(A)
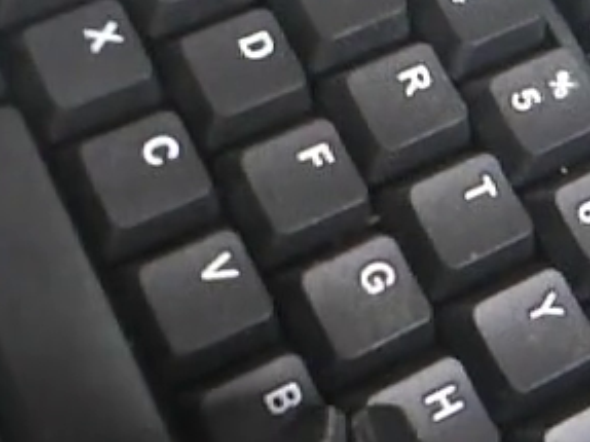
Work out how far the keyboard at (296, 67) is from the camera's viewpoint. 14.5 cm
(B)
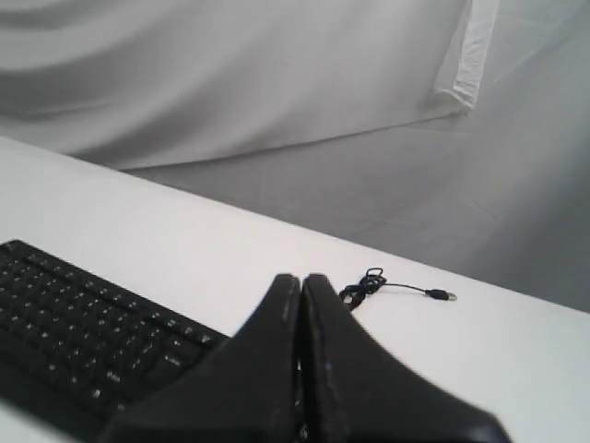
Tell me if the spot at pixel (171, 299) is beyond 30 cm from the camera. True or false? true
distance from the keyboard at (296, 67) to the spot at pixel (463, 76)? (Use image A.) 2.5 cm
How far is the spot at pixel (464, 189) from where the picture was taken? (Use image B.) 102.7 cm
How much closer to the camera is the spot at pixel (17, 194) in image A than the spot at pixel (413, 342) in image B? 36.7 cm
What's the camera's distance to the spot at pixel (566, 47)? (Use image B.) 86.5 cm
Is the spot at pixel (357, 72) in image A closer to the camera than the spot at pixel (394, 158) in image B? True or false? true
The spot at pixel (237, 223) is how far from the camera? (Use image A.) 13.8 cm
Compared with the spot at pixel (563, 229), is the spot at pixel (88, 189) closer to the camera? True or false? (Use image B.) true
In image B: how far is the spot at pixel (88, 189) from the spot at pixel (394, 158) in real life 65.2 cm
